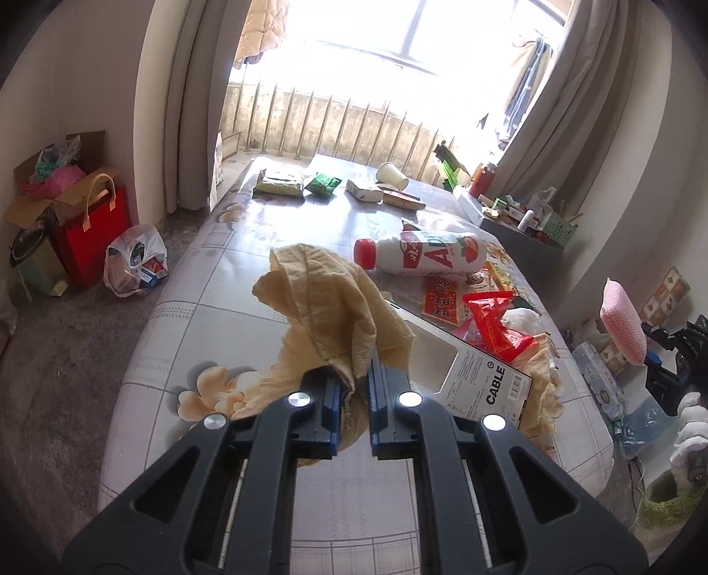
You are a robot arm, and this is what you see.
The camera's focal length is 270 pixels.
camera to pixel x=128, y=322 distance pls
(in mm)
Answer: 637 mm.
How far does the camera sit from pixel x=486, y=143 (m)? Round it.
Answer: 1.58 m.
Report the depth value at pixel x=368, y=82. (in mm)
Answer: 1647 mm.
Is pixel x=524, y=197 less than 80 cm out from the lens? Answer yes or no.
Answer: No.
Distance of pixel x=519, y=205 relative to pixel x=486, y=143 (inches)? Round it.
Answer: 31 in.
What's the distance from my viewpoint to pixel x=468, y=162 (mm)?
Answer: 1790 mm.
